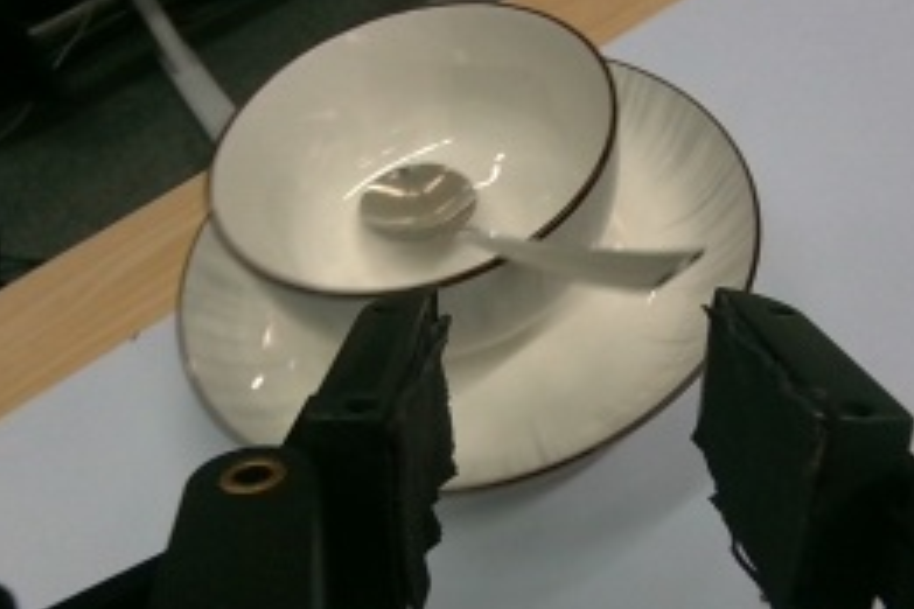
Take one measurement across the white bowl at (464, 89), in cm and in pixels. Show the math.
Actual size ~ 11.0 cm
Opposite edges: (212, 178), (614, 121)
Size in the image = sqrt((614 - 212)**2 + (178 - 121)**2) = 406 px
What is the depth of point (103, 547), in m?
0.23
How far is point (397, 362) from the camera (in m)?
0.09
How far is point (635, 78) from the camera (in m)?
0.26
